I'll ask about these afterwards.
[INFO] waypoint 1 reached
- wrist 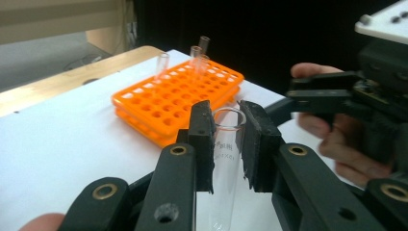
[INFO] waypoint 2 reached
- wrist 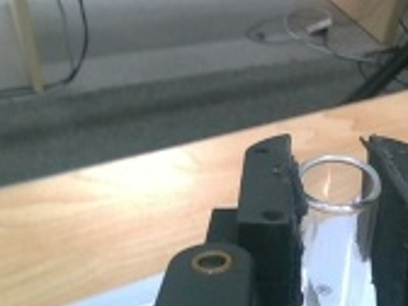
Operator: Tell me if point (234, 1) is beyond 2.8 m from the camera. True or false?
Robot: false
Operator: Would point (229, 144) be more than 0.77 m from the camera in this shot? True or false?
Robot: false
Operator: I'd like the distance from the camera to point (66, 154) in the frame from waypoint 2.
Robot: around 1.351 m
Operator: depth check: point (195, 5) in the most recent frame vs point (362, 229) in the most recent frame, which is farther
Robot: point (195, 5) in the most recent frame
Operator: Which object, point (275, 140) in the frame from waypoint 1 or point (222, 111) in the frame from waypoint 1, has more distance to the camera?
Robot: point (222, 111) in the frame from waypoint 1
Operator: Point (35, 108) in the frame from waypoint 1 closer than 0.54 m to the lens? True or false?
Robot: true
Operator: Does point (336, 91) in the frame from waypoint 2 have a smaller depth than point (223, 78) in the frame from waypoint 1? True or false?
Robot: false
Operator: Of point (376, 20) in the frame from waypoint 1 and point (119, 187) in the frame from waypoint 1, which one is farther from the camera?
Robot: point (376, 20) in the frame from waypoint 1
